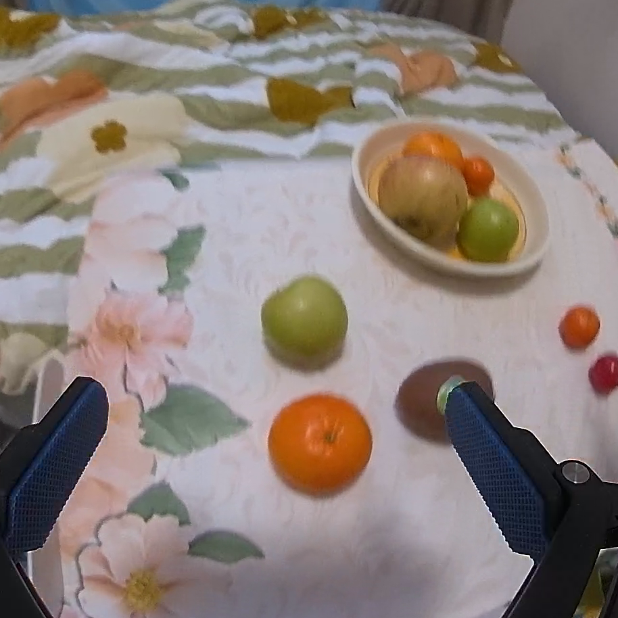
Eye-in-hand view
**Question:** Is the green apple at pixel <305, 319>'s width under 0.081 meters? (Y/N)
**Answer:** Y

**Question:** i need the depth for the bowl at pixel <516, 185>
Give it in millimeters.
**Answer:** 379 millimeters

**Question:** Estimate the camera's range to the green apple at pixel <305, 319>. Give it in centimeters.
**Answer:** 25.0 centimeters

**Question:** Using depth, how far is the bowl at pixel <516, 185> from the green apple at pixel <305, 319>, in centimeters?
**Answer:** 28.8 centimeters

